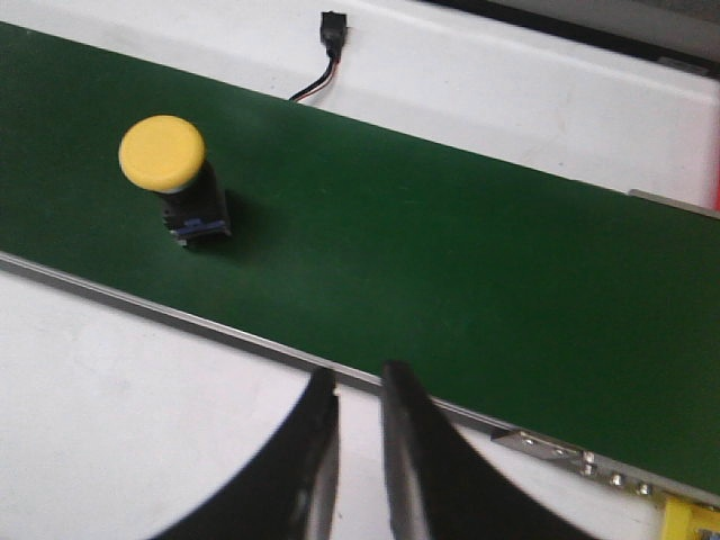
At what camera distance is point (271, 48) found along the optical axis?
17.55 inches

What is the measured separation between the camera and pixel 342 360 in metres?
0.291

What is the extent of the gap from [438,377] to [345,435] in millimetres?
90

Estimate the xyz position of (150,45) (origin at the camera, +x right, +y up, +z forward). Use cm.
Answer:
(-16.5, 16.9, 44.6)

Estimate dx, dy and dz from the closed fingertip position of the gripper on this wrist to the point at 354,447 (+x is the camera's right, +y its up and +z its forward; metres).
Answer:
(-0.004, -0.086, 0.227)

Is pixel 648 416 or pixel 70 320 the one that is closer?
pixel 648 416

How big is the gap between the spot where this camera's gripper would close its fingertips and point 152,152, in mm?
173

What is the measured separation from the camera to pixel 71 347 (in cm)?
36.4

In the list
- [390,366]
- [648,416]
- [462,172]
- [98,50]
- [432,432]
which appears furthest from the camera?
[98,50]

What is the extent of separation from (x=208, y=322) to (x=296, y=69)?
9.15 inches

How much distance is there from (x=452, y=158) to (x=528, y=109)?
12.9cm

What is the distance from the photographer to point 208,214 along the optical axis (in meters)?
0.283

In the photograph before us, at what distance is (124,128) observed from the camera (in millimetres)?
340

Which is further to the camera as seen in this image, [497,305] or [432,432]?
[497,305]

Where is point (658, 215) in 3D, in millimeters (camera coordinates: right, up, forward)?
(173, 24, 320)

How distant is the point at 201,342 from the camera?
0.364 metres

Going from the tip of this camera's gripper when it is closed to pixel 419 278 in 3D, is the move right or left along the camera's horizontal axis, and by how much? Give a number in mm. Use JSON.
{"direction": "right", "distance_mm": 32}

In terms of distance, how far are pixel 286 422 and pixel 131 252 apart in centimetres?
25.2

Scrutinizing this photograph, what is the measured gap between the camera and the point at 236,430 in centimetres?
34.6

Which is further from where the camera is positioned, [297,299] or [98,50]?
[98,50]

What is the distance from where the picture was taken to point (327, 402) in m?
0.095

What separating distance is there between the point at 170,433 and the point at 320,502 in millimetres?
299

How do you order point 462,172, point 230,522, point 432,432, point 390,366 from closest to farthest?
point 230,522 → point 432,432 → point 390,366 → point 462,172

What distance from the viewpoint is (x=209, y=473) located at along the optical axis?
1.108 ft

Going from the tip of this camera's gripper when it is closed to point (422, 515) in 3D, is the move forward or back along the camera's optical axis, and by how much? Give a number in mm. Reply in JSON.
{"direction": "back", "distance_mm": 48}

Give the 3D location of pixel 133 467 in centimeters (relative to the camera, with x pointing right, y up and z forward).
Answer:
(-13.5, -12.8, 33.9)

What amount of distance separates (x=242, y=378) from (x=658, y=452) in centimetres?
23.7
